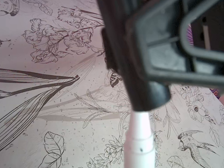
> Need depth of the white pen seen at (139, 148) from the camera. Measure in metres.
0.057 metres from the camera.
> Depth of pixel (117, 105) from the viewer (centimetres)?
About 34.8 centimetres.
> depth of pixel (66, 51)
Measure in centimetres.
38.9 centimetres or so.
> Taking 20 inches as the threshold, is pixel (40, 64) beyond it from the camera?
No
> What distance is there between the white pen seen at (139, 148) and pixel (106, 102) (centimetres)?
28.7 centimetres
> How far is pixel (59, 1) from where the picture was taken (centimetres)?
49.1 centimetres.
